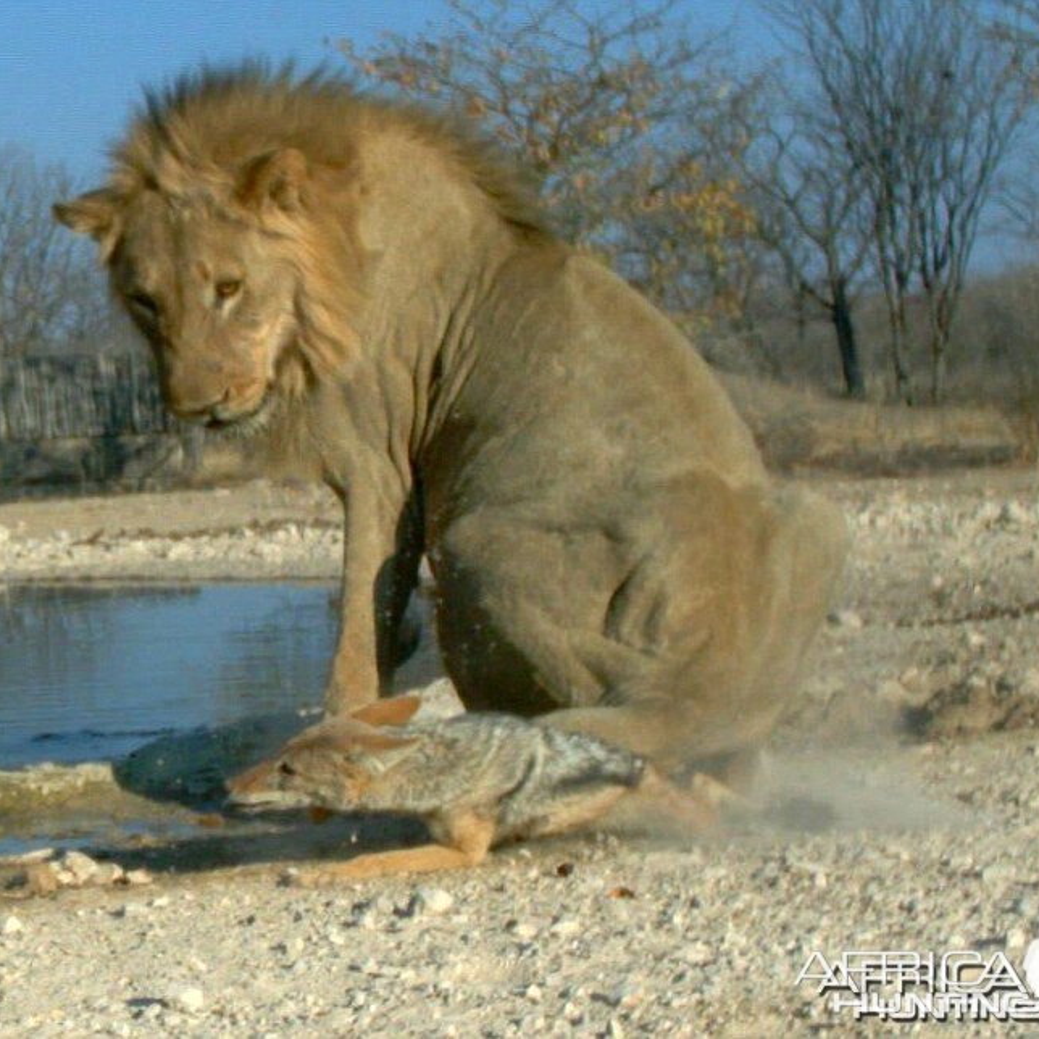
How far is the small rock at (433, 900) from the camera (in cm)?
599.2
